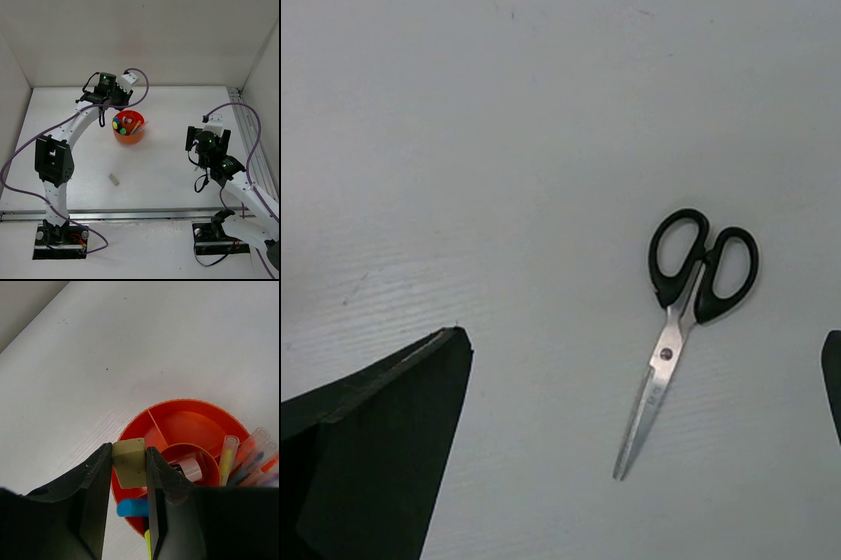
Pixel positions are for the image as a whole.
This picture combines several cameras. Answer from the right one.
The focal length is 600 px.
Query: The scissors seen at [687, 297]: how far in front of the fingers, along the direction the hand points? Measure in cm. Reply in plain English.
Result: The approach-axis offset between the TCP and the scissors seen at [687, 297] is 12.9 cm.
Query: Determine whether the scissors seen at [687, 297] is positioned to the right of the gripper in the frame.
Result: yes
